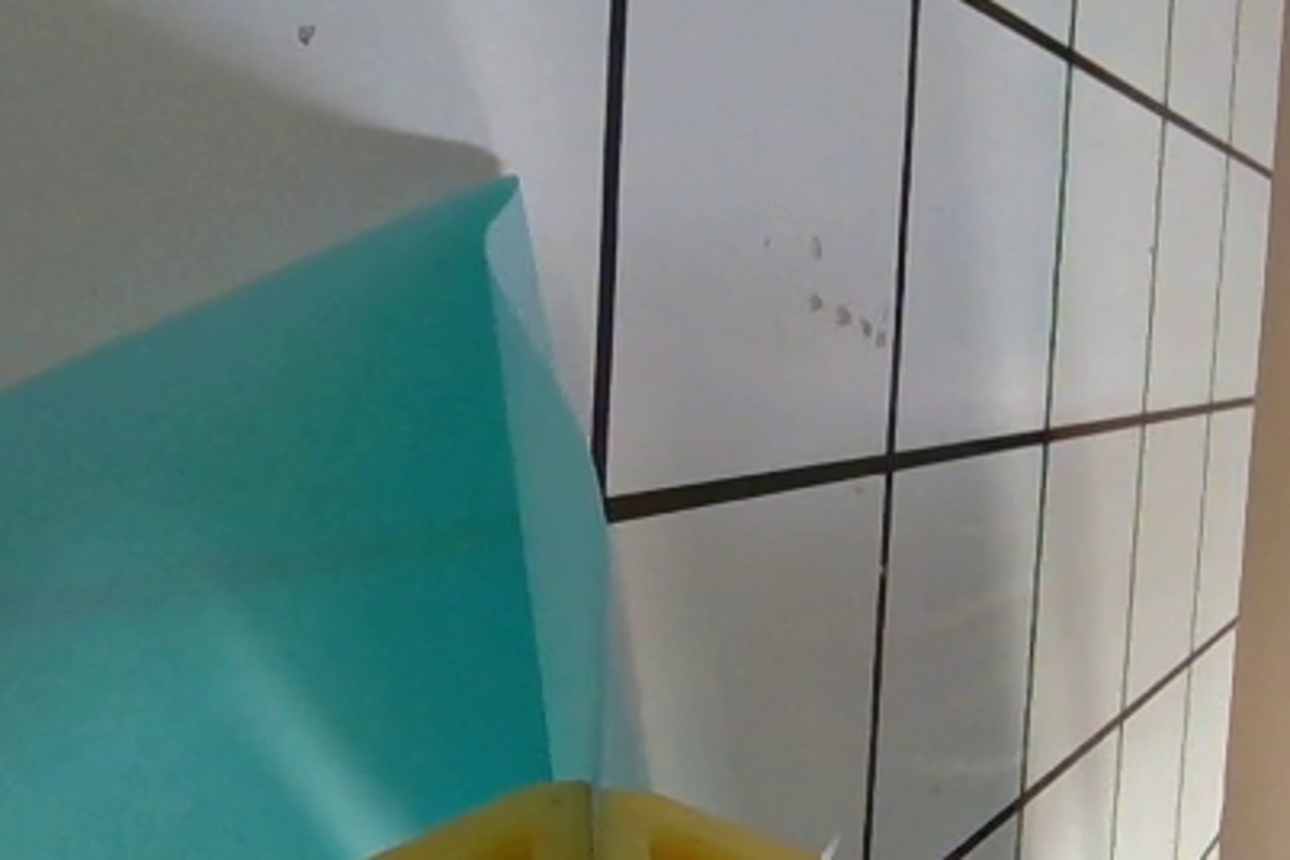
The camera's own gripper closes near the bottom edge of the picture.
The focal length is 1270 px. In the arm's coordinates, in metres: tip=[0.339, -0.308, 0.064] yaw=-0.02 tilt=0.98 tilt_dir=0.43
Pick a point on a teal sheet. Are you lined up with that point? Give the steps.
Teal sheet: at (155, 640)
Where the gripper would land if lowered straight down: (149, 712)
Gap right in the image ≈ 0.001 m
Gap up in the image ≈ 0.007 m
Image right, in the arm's axes = (cos(yaw), sin(yaw)) = (cos(-0.02), sin(-0.02)) = (1.000, -0.020)
Image up, in the arm's axes = (-sin(yaw), cos(yaw)) = (0.020, 1.000)
Move = gap right · image right + gap up · image up = 0.001 · (1.000, -0.020) + 0.007 · (0.020, 1.000) = (0.001, 0.007) m
New position = tip + move = (0.339, -0.308) + (0.001, 0.007) = (0.340, -0.301) m
Length of the move = √(0.001² + 0.007²) = 0.007 m
Lined up (within 0.02 m)? 0.007 < 0.02, so yes
